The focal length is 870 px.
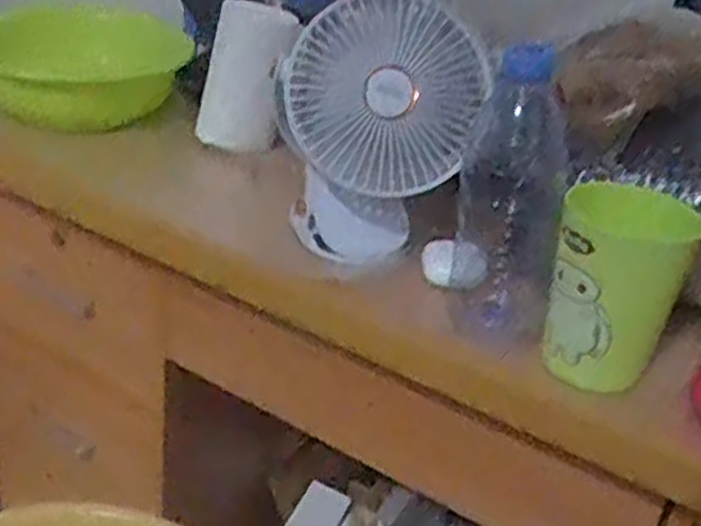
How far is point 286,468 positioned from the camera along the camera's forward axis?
45.90 inches

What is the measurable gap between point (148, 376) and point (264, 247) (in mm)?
176

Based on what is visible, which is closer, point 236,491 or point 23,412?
point 23,412

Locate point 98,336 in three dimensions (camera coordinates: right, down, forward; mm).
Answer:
(-264, 77, 910)

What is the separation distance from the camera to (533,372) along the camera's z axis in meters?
0.589

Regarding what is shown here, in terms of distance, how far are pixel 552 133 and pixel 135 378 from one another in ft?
1.771

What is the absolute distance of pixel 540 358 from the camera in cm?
58.3

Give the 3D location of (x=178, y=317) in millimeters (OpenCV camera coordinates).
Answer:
(-160, 50, 809)

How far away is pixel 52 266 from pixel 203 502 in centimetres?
46.4

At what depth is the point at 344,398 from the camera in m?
0.724

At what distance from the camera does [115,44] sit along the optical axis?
2.951 feet

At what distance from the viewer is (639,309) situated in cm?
52.1

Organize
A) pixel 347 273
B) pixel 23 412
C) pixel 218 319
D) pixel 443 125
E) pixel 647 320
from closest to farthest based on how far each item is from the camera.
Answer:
pixel 647 320 < pixel 443 125 < pixel 347 273 < pixel 218 319 < pixel 23 412

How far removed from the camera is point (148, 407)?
0.903 meters

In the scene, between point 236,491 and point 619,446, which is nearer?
point 619,446

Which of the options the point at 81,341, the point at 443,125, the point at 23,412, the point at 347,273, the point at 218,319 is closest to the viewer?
the point at 443,125

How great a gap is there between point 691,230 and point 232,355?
0.416 meters

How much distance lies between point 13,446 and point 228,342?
1.498 feet

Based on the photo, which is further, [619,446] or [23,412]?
[23,412]

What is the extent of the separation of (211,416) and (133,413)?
26.8 cm

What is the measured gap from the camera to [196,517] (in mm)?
1212

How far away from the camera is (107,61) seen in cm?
89.4

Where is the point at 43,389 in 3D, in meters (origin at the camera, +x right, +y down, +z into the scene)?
(-0.353, 0.145, 0.996)
